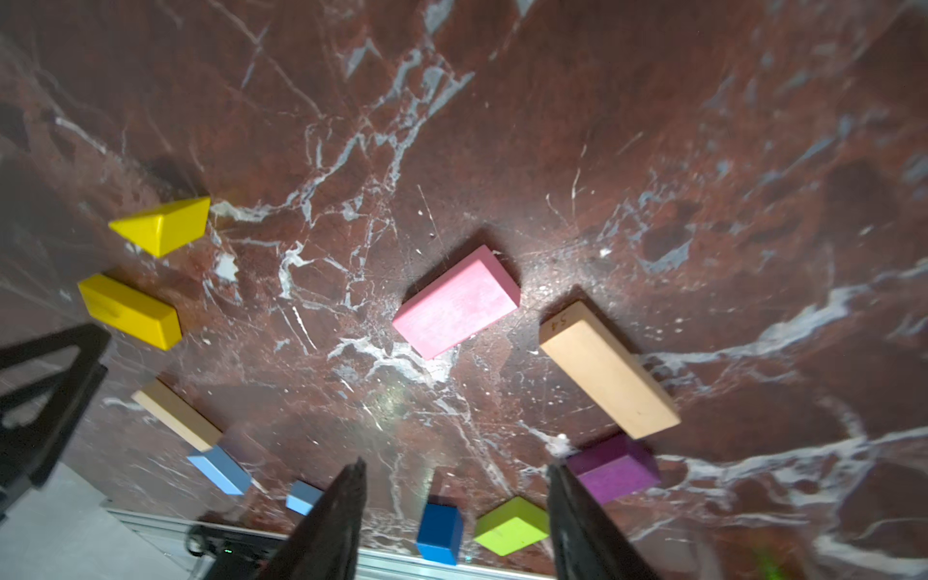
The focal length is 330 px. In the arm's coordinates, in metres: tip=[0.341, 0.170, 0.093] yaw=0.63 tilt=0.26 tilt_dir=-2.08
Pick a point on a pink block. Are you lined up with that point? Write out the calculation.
Pink block: pixel (475, 293)
Where the gripper would land: (495, 317)
Error right in the picture ≈ -0.010 m
Error up in the picture ≈ 0.011 m
Picture right, in the arm's axes = (cos(yaw), sin(yaw)) = (cos(0.63), sin(0.63)) = (0.808, 0.589)
Picture up, in the arm's axes = (-sin(yaw), cos(yaw)) = (-0.589, 0.808)
Move = error right × picture right + error up × picture up = -0.010 × (0.808, 0.589) + 0.011 × (-0.589, 0.808) = (-0.015, 0.003) m
Target = tip + move = (0.341, 0.170) + (-0.015, 0.003) = (0.326, 0.173) m
Distance to move = √((-0.015)² + 0.003²) = 0.015 m
Lined up (within 0.02 m)? 0.015 < 0.02, so yes
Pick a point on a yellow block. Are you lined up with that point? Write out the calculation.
Yellow block: pixel (121, 307)
Where the gripper would land: (495, 317)
Error right in the picture ≈ -0.260 m
Error up in the picture ≈ -0.039 m (measured in the arm's xy plane; from this camera angle, the point appears above the landing spot)
Picture right, in the arm's axes = (cos(yaw), sin(yaw)) = (cos(0.63), sin(0.63)) = (0.808, 0.589)
Picture up, in the arm's axes = (-sin(yaw), cos(yaw)) = (-0.589, 0.808)
Move = error right × picture right + error up × picture up = -0.260 × (0.808, 0.589) + (-0.039) × (-0.589, 0.808) = (-0.187, -0.185) m
Target = tip + move = (0.341, 0.170) + (-0.187, -0.185) = (0.154, -0.015) m
Distance to move = √((-0.187)² + (-0.185)²) = 0.263 m
Lined up (within 0.02 m)? 0.263 ≥ 0.02, so no
